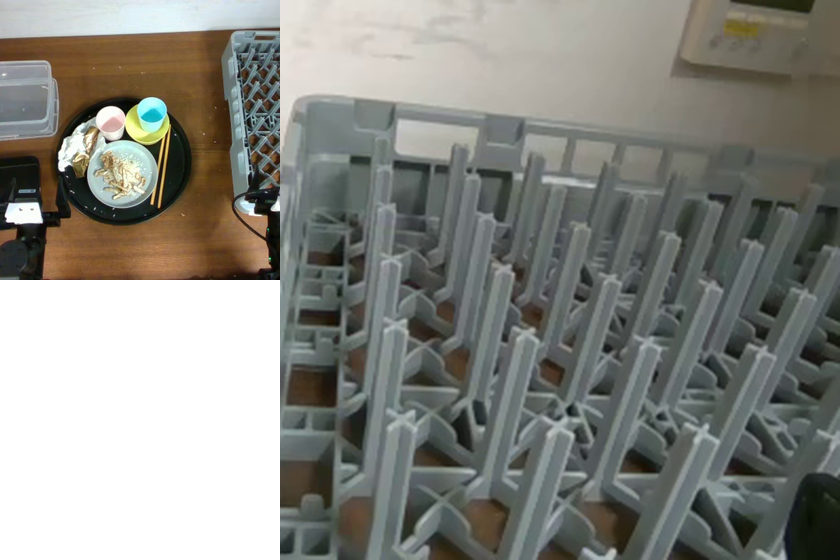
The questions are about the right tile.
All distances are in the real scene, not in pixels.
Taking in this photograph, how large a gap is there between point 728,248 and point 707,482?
253 mm

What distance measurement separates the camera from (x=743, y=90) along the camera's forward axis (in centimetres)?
66.1

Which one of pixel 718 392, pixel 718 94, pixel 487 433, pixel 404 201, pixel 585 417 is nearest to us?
pixel 487 433

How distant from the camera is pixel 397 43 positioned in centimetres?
54.2

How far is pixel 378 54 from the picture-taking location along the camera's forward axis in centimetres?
54.2

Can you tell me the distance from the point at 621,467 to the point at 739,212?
27.4 centimetres

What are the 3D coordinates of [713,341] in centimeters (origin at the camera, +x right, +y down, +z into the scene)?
(9.6, 3.9, 46.4)

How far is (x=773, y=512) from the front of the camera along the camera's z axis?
329 mm

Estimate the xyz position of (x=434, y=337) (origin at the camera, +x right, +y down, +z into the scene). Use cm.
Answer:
(-7.7, 3.5, 41.5)

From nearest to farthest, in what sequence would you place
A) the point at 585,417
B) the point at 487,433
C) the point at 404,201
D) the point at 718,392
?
the point at 487,433, the point at 585,417, the point at 718,392, the point at 404,201

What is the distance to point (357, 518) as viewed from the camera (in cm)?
27.9

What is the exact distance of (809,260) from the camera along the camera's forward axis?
0.616 metres

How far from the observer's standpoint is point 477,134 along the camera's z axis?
0.504m

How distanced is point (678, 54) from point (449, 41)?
204 millimetres

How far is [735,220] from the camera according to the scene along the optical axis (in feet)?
1.835

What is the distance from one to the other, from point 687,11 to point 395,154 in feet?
0.949

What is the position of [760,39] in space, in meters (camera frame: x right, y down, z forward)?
(0.175, -0.214, 0.635)

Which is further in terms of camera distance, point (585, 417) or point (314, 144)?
point (314, 144)

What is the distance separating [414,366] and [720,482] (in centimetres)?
16.5

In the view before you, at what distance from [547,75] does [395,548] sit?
1.481 ft

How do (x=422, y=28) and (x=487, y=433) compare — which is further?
(x=422, y=28)

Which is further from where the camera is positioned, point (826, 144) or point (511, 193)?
point (826, 144)

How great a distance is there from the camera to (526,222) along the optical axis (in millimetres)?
522
